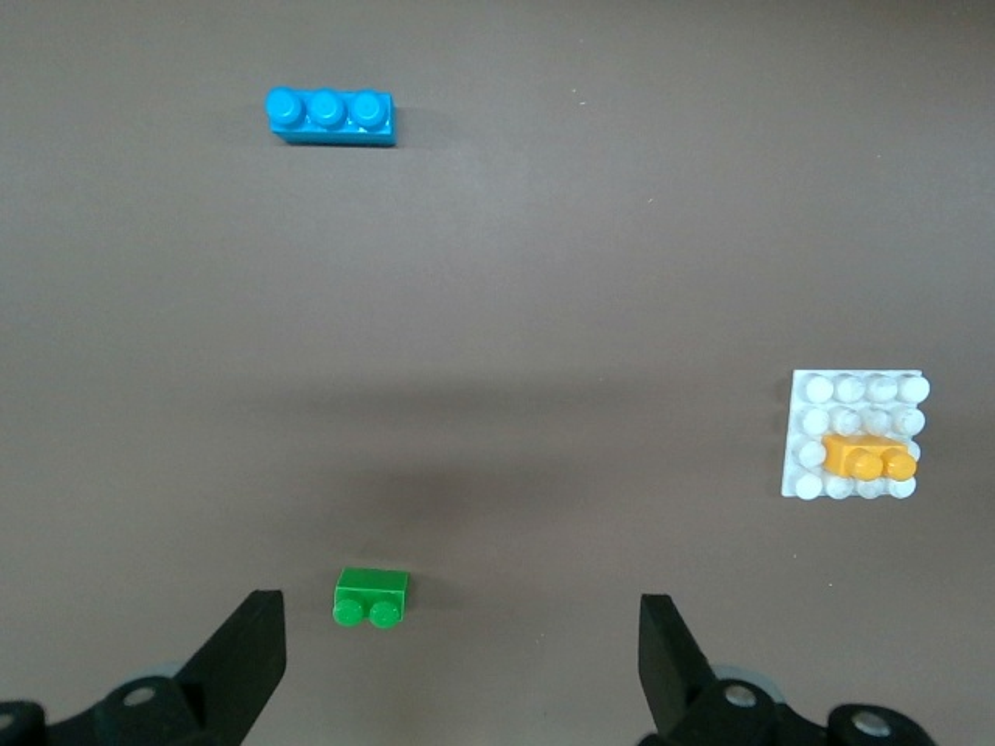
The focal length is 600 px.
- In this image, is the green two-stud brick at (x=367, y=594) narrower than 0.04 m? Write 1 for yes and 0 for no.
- 0
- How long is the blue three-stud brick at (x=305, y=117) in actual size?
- 0.095 m
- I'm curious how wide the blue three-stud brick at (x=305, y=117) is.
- 0.040 m
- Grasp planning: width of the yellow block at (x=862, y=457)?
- 0.040 m
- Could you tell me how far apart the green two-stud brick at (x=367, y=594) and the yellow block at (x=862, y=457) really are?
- 0.464 m
